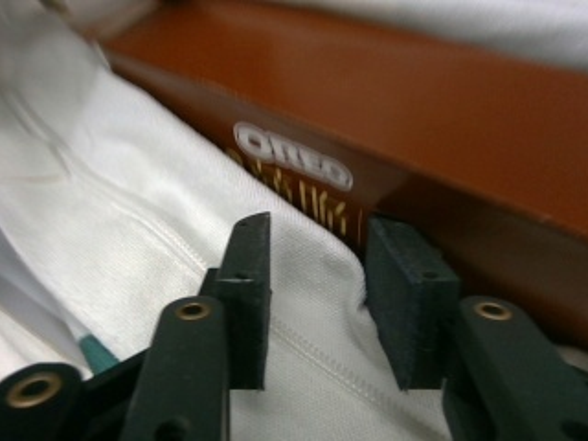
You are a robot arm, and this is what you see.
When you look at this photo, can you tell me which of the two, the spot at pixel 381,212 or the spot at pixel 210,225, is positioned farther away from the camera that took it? It would be the spot at pixel 210,225.
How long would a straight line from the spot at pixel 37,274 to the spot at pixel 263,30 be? The distance is about 0.104 metres.
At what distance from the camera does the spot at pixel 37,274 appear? It's roughly 0.122 metres from the lens.
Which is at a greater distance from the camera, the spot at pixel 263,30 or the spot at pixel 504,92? Farther: the spot at pixel 263,30
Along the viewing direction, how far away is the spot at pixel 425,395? Depth: 0.085 metres.
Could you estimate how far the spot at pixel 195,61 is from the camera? The depth is 0.124 metres.
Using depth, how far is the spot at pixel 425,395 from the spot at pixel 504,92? Looks like 0.071 metres.
